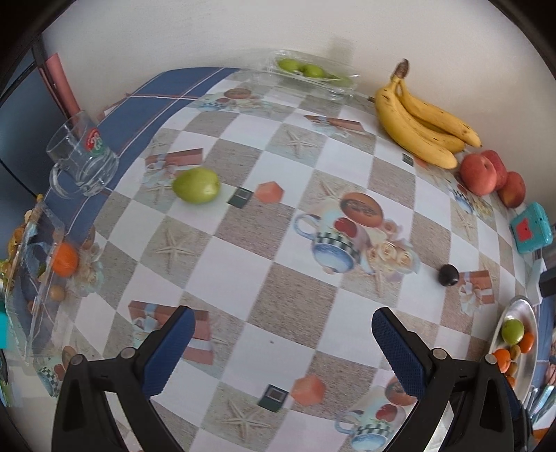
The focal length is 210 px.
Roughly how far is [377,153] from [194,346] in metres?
0.317

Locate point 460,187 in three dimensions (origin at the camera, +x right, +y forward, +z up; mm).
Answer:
(297, 251, 96)

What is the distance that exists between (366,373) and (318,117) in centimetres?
33.8

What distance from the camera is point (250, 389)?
0.155 m

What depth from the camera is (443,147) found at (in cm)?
24.5

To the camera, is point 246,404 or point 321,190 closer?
point 246,404

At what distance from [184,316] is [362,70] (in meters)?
0.460

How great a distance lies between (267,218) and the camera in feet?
0.710

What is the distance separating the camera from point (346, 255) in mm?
205

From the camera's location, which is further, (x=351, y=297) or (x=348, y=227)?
(x=348, y=227)

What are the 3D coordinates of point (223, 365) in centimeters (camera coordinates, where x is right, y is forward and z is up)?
(-5.2, 16.2, -10.7)

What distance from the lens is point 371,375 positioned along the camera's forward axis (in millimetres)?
161

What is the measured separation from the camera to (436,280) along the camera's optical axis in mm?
196

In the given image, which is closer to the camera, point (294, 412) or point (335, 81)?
point (294, 412)

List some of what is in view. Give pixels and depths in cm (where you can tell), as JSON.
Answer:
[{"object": "clear tray", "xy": [31, 278]}, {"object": "glass mug", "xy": [82, 156]}, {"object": "small dark fruit", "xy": [447, 275], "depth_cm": 18.2}, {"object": "metal bowl", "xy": [526, 371]}, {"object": "loose green apple", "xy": [196, 185], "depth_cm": 19.3}]

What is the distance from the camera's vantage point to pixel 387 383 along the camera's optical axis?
0.157m

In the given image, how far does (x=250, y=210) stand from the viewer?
0.719 feet

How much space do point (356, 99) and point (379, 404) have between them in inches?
18.26
